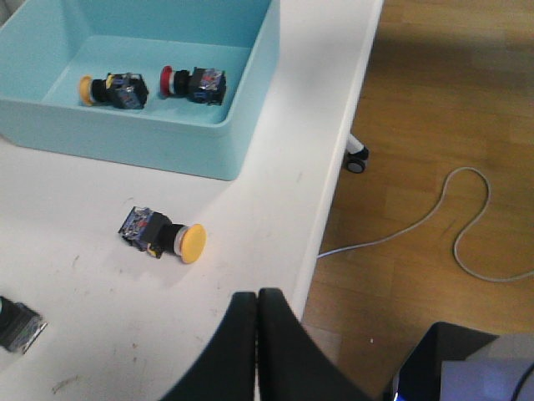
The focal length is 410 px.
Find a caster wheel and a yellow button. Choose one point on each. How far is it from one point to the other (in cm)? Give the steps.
Caster wheel: pixel (356, 160), depth ≈ 137.5 cm
Yellow button: pixel (193, 240), depth ≈ 38.9 cm
Offset in the image plane ≈ 39.1 cm
Depth offset = 137.5 - 38.9 = 98.6 cm
Total distance = √(offset in the image plane² + depth offset²) = √(39.1² + 98.6²) = 106.1 cm
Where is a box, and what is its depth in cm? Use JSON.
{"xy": [56, 42], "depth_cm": 55.9}
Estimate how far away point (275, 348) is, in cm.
7.5
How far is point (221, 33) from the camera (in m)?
0.573
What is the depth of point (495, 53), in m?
1.673
